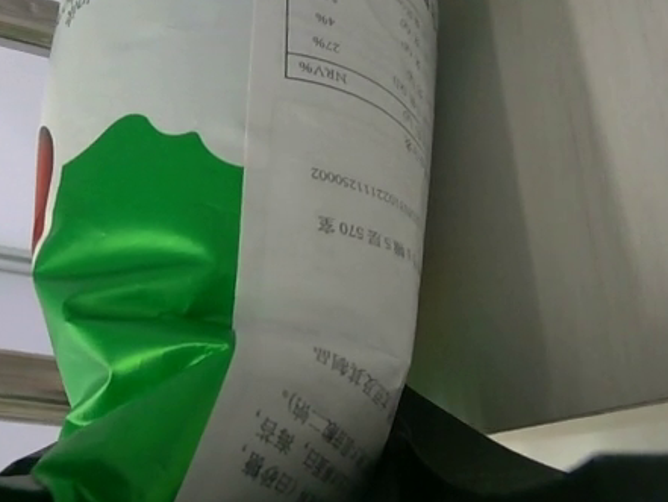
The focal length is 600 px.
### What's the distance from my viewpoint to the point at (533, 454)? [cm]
roughly 13.3 centimeters

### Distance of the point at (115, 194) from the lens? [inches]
roughly 3.4 inches

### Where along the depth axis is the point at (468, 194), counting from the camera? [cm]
roughly 16.3 centimeters

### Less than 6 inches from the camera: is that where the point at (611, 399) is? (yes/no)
yes

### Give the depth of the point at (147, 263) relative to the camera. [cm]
roughly 8.3 centimeters

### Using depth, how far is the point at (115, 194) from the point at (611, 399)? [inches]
roughly 3.6 inches

